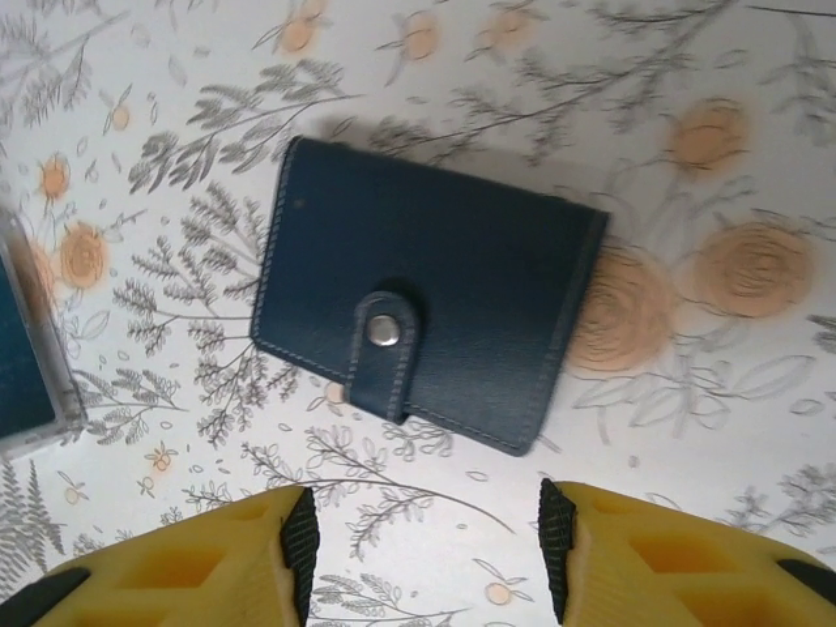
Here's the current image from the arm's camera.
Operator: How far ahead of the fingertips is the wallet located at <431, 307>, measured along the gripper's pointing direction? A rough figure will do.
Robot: The wallet located at <431, 307>: 7 centimeters.
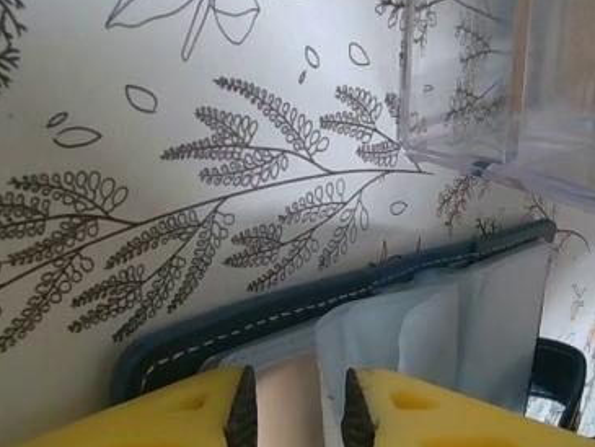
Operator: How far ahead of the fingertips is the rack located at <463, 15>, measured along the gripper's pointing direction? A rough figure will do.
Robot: The rack located at <463, 15>: 8 centimeters.
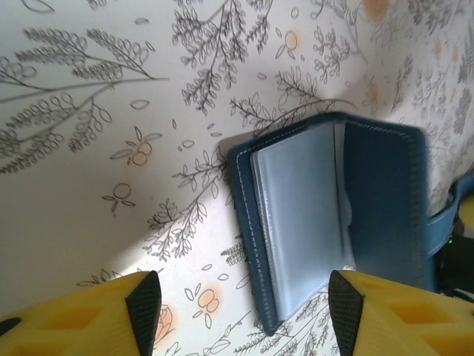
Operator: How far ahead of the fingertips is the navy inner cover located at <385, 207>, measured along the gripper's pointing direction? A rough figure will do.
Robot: The navy inner cover located at <385, 207>: 6 centimeters.
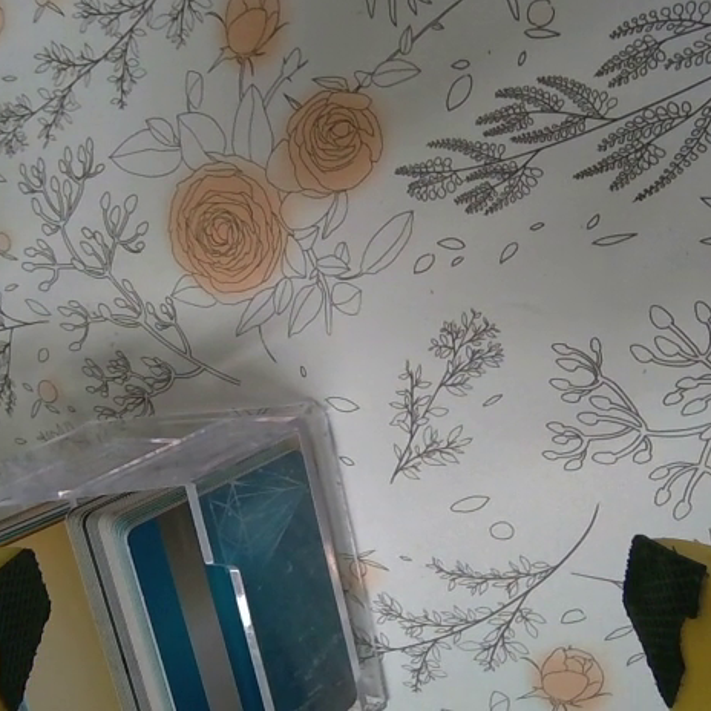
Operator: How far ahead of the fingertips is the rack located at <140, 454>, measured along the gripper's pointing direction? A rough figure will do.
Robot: The rack located at <140, 454>: 9 centimeters.
